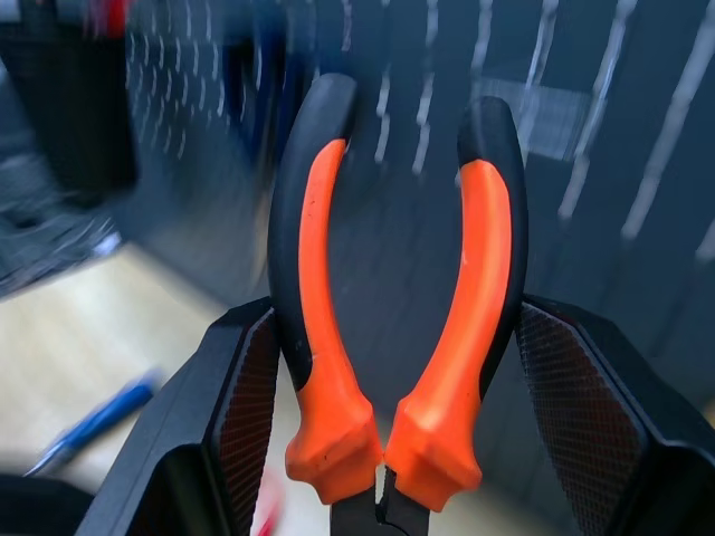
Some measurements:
**Compute the depth of the point at (430, 431) in camera coordinates. Round it.**
8 centimeters

**Tell me which of the point at (596, 299) and the pliers at (322, 279) is more distant from the lens.**
the point at (596, 299)

**Which is at less depth: the point at (608, 246) or the point at (325, 308)?**
the point at (325, 308)

**Farther one, the point at (606, 401) or the point at (305, 203)?**
the point at (305, 203)

**Measure how far the pliers at (322, 279) and the point at (430, 431) are from each other. Round it.**
3 centimeters

**Quick sanity check: the point at (409, 484) more than 20 centimeters out from the camera? Return a boolean.**
false

